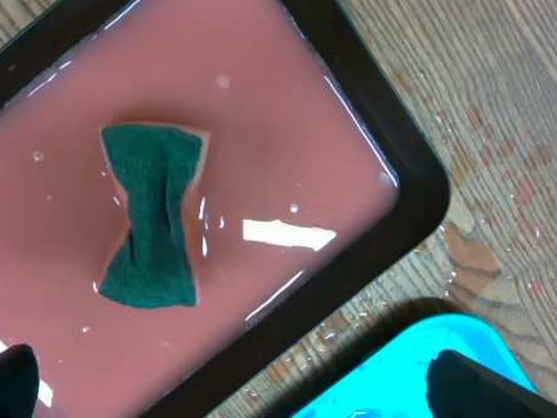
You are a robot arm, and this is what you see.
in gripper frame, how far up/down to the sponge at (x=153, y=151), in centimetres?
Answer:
2.1 up
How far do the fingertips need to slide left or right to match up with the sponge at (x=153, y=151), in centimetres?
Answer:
3.6 to the left
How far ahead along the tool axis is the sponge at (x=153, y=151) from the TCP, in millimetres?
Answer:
110
